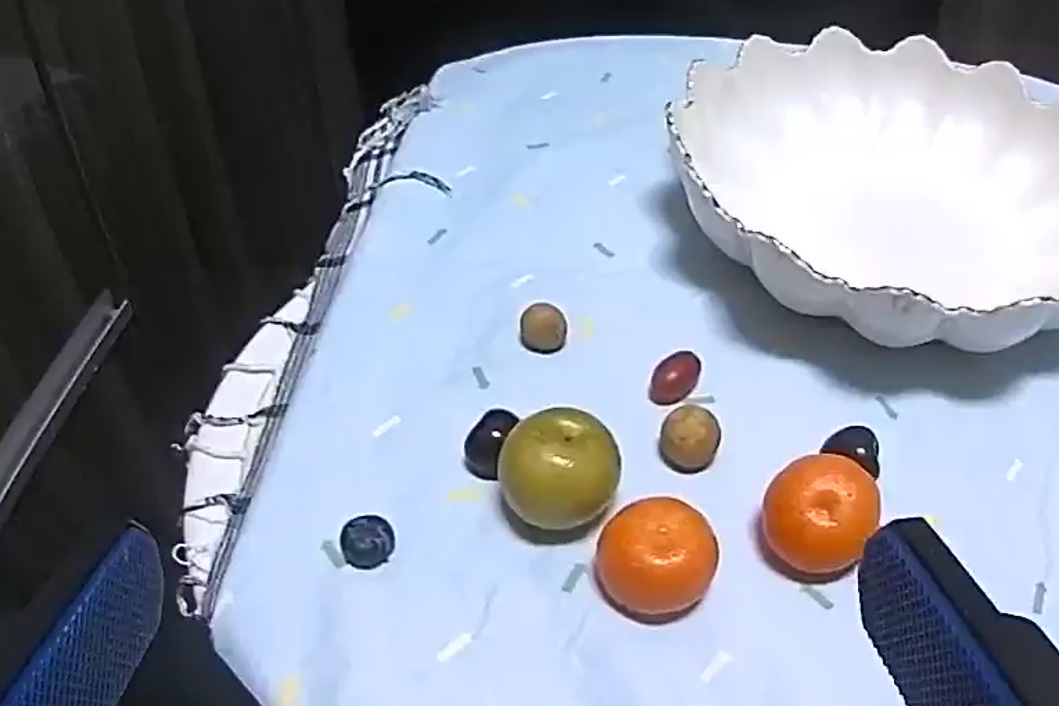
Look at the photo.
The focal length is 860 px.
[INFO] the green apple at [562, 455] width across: 4.6 centimeters.
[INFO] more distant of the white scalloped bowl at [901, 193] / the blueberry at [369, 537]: The white scalloped bowl.
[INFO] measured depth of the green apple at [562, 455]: 31.4 centimeters.
